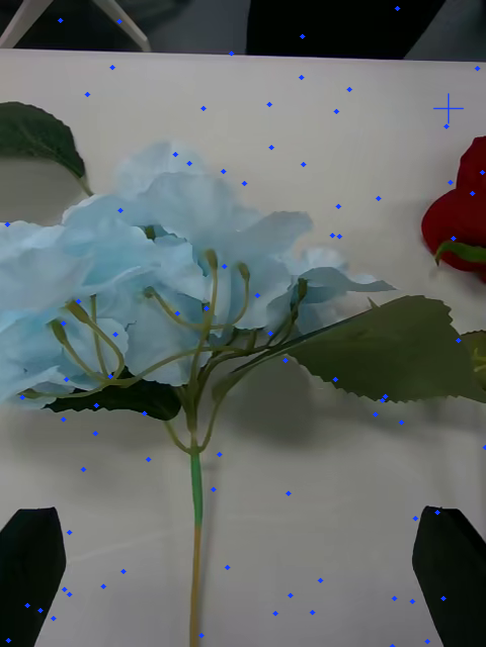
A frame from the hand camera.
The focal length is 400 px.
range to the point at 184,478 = 0.19 m
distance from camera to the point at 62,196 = 0.23 m
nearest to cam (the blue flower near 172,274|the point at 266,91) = The blue flower near 172,274
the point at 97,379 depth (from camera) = 0.14 m
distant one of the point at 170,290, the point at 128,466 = The point at 128,466
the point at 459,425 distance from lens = 0.20 m
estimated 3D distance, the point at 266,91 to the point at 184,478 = 0.25 m
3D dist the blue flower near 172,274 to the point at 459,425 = 0.16 m
